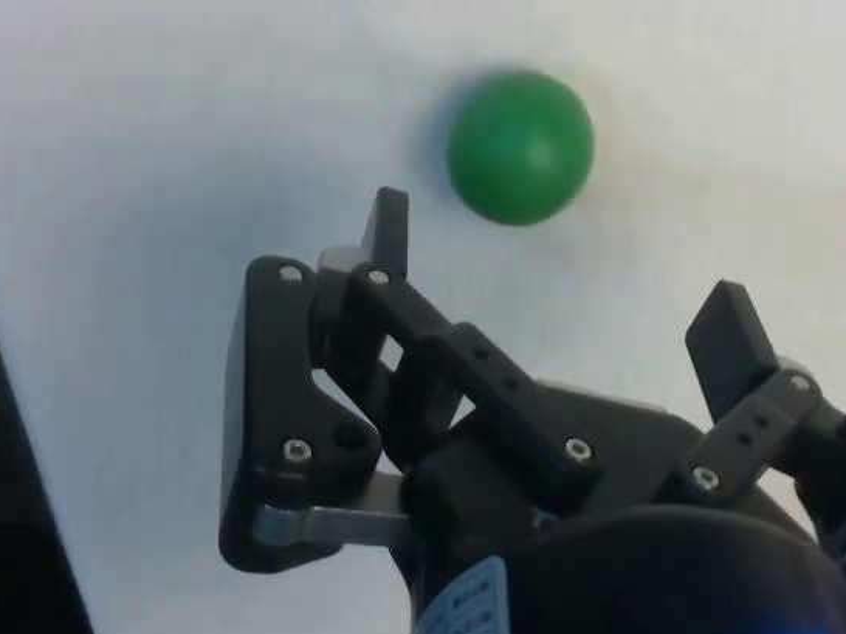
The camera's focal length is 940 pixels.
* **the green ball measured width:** 4 centimeters
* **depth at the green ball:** 26 centimeters
